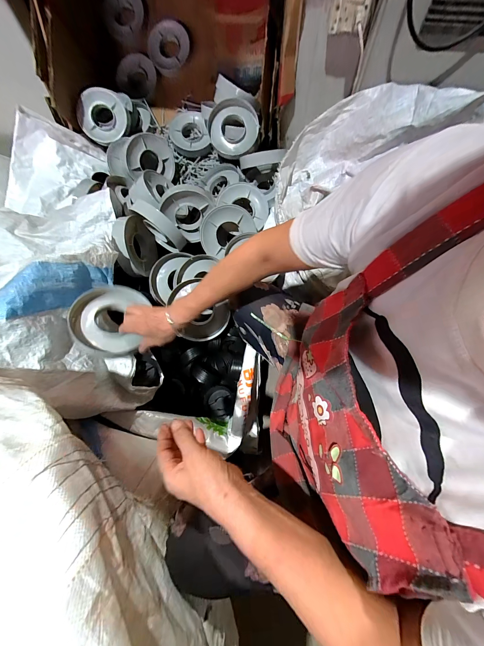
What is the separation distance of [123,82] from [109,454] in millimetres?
1347

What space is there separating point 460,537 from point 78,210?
0.866 meters

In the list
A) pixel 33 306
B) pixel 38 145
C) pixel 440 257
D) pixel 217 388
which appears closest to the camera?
pixel 440 257

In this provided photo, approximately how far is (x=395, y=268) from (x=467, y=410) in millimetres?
111

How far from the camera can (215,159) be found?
3.026 feet

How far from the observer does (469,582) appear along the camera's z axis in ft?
0.462

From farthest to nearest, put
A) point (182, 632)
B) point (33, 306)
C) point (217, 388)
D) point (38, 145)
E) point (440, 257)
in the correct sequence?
point (38, 145) → point (217, 388) → point (33, 306) → point (182, 632) → point (440, 257)

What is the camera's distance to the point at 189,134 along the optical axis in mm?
944

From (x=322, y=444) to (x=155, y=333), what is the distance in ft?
1.140

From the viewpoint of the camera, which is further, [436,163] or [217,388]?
[217,388]

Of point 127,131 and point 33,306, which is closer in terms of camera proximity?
point 33,306

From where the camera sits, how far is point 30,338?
1.512ft

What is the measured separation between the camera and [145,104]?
0.985 m

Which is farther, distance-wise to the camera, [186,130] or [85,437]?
[186,130]

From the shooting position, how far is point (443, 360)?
16.4cm

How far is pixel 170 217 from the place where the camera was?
2.317 ft

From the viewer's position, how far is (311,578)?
0.795ft

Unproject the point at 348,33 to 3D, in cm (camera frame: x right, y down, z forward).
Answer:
(29.1, -79.1, 64.9)

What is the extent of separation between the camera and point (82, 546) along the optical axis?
0.211m

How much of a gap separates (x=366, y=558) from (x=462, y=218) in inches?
10.60

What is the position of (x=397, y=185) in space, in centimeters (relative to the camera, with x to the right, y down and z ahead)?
(12.9, -11.5, 20.2)

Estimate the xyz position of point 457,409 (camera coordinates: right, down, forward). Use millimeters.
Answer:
(134, 53, 155)

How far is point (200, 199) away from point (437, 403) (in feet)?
2.255
